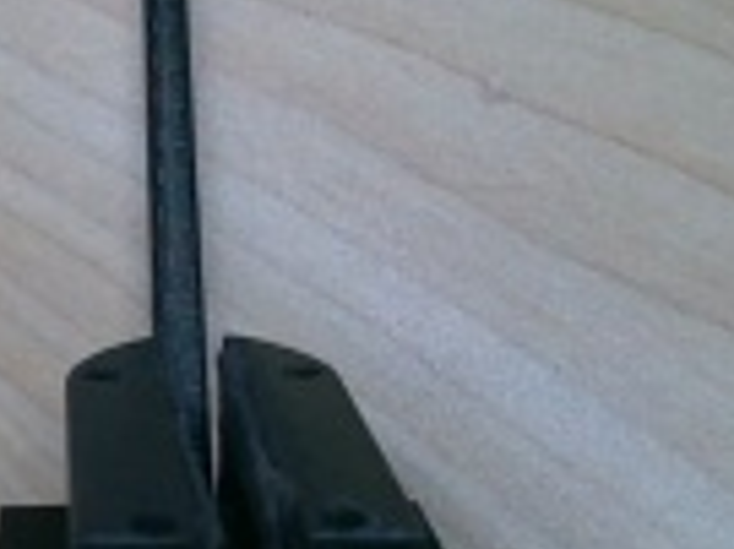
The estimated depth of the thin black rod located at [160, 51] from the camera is 13.4 cm.
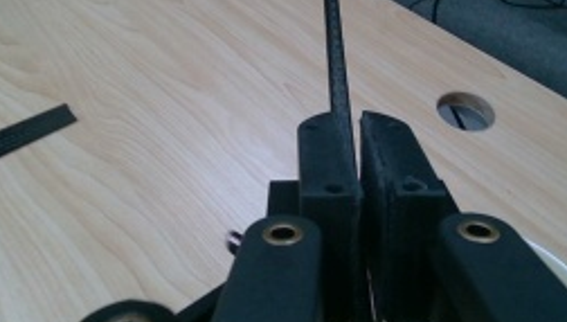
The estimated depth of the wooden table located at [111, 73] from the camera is 43.9 cm.
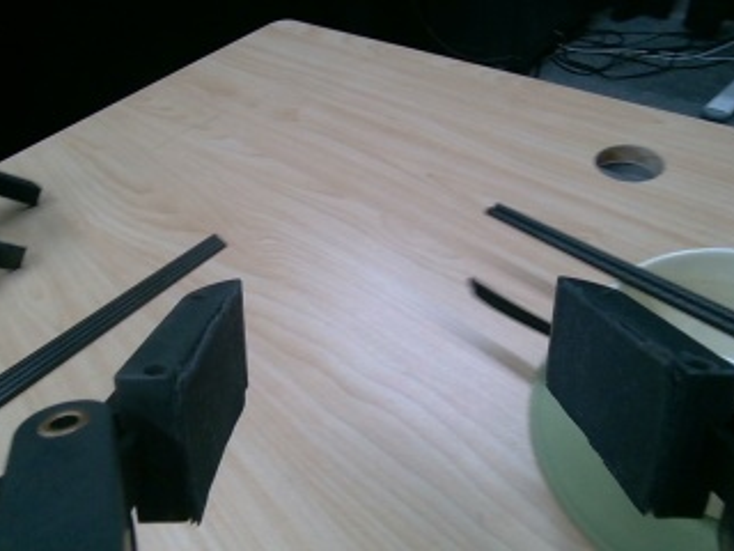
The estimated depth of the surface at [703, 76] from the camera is 162.2 cm.
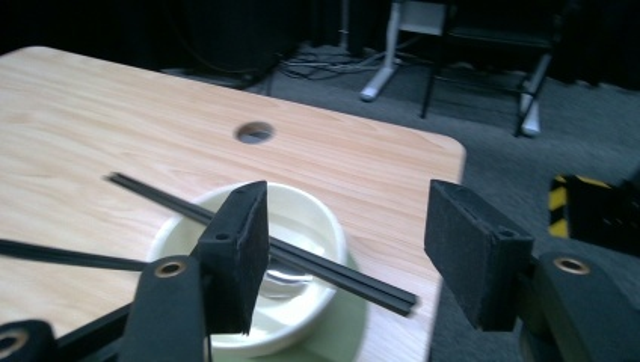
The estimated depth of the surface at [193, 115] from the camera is 45.1 cm.
